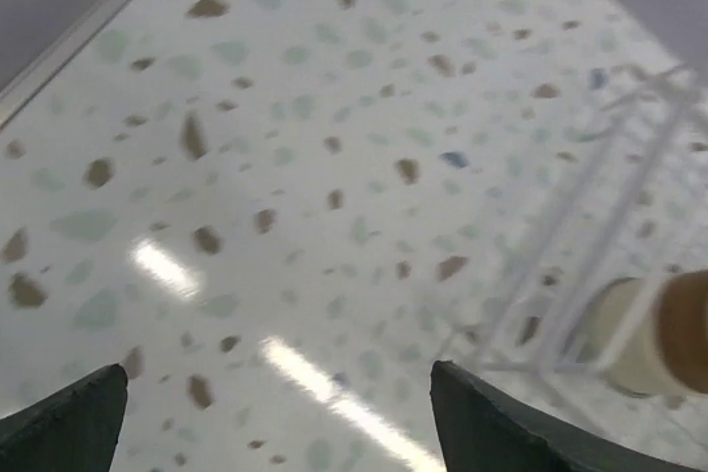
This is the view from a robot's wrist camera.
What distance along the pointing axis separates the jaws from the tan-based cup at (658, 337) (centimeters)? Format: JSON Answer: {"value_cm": 8.3}
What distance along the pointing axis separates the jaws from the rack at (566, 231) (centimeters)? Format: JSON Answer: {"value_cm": 20.9}
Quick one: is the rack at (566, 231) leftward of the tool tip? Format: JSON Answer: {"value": false}
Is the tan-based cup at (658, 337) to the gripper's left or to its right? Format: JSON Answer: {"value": "right"}
